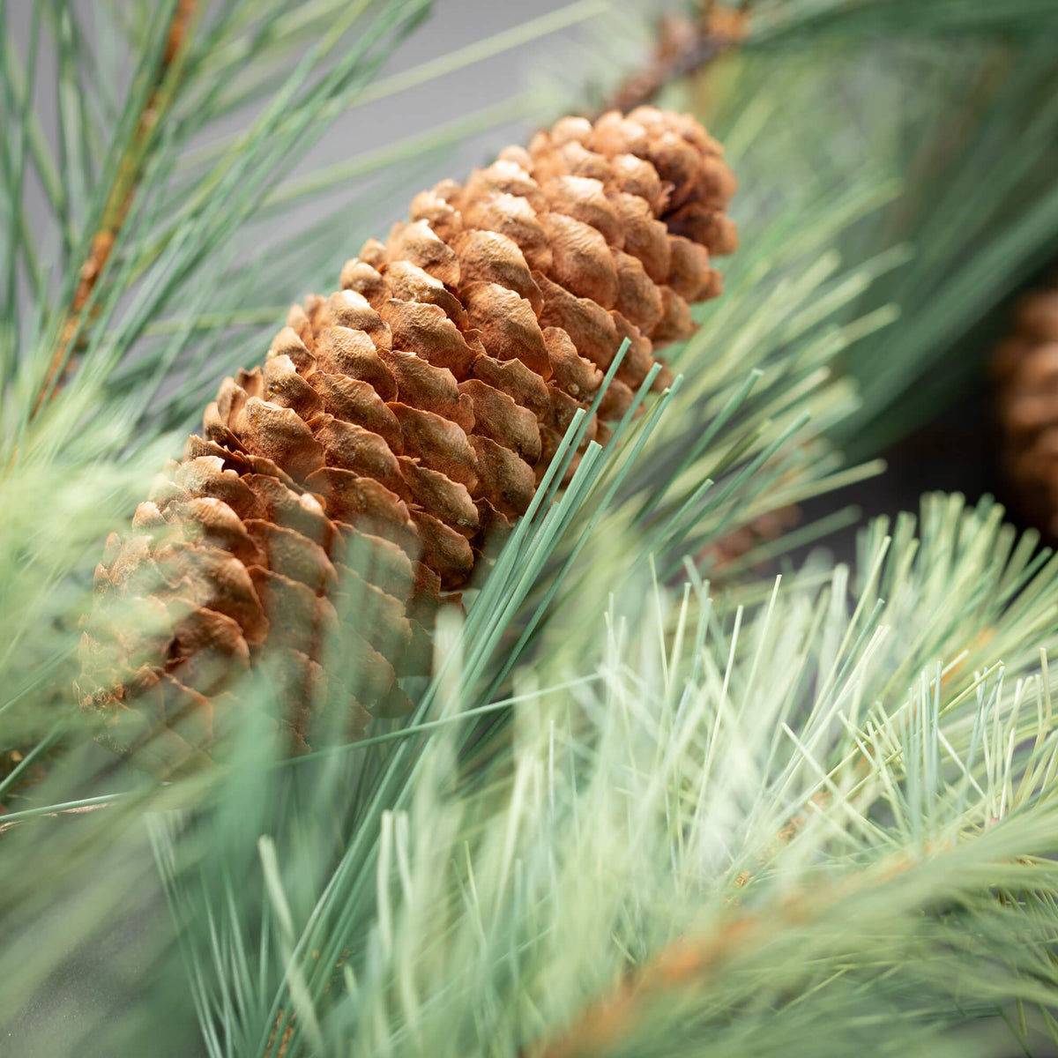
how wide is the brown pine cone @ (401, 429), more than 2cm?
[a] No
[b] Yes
b
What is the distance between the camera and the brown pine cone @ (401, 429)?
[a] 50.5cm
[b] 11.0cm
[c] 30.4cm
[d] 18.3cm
d
